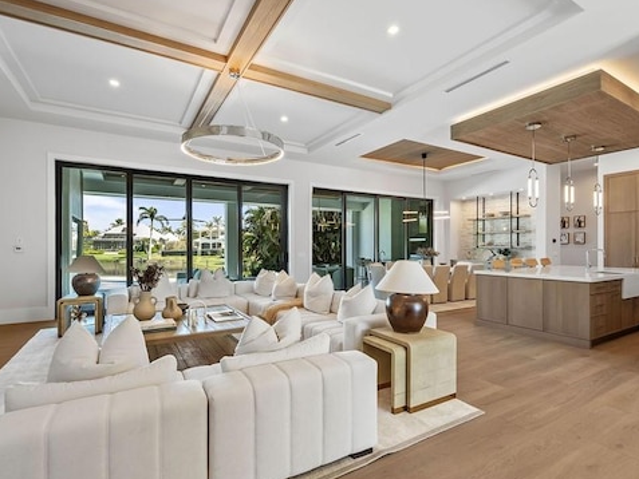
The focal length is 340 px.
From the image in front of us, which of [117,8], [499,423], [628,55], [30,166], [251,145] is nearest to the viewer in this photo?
[499,423]

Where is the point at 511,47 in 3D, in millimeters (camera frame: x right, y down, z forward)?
(1851, -1862, 3397)

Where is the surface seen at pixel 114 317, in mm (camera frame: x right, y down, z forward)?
(-2420, 925, 3901)

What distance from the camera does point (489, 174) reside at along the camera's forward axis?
9338 millimetres

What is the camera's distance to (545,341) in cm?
457

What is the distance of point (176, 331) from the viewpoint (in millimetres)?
3307

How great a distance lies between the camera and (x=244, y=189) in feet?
24.0

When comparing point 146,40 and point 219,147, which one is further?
point 219,147

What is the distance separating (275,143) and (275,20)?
1.10 meters

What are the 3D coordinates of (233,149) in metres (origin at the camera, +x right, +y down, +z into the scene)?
(-1.75, -1.82, 6.87)

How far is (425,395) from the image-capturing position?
268 cm

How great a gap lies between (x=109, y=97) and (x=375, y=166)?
5.82 m

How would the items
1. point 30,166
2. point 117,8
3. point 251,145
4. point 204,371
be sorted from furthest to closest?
1. point 251,145
2. point 30,166
3. point 117,8
4. point 204,371

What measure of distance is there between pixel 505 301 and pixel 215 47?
5.14 metres

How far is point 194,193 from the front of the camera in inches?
267

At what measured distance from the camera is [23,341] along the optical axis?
417cm

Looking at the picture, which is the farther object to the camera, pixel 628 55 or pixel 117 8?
pixel 628 55

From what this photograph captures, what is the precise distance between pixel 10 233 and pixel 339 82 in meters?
5.46

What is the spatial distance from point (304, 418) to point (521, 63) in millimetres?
4063

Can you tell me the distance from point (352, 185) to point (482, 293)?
14.1 feet

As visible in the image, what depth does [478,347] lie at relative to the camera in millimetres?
4304

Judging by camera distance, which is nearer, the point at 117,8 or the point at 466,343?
the point at 117,8

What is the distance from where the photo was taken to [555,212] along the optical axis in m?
7.87
